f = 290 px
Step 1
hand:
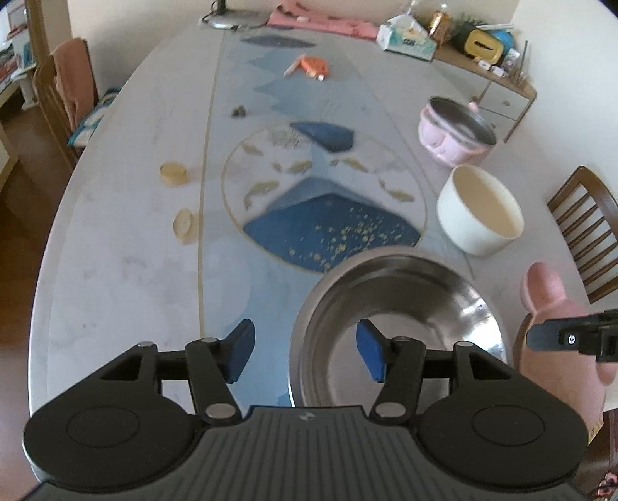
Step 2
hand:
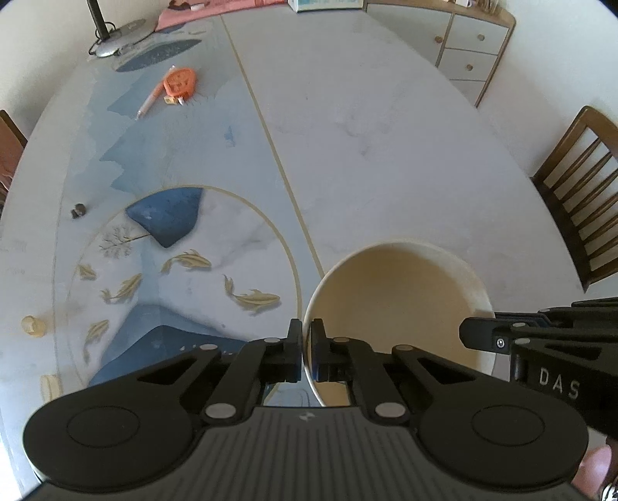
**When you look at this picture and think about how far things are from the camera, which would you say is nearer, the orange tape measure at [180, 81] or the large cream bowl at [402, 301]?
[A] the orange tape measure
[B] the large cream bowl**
[B] the large cream bowl

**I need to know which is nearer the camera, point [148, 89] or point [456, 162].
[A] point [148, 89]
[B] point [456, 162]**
[B] point [456, 162]

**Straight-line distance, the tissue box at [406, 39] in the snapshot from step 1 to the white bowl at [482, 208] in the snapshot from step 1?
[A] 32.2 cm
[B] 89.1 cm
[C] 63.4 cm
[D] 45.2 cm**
[C] 63.4 cm

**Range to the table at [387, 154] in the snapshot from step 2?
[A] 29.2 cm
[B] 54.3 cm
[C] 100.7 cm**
[A] 29.2 cm

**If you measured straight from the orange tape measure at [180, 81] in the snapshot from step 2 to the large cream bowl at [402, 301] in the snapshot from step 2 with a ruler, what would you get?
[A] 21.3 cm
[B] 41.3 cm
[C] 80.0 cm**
[B] 41.3 cm

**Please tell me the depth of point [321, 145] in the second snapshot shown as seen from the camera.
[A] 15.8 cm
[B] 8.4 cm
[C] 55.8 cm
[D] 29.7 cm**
[D] 29.7 cm

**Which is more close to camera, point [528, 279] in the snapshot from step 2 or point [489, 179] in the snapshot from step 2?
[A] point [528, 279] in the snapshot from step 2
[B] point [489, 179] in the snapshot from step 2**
[A] point [528, 279] in the snapshot from step 2

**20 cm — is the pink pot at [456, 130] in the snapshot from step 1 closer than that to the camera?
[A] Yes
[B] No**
[B] No

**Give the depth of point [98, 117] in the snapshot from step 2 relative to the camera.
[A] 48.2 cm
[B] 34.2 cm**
[B] 34.2 cm

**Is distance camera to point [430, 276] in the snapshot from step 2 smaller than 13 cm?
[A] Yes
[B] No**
[B] No

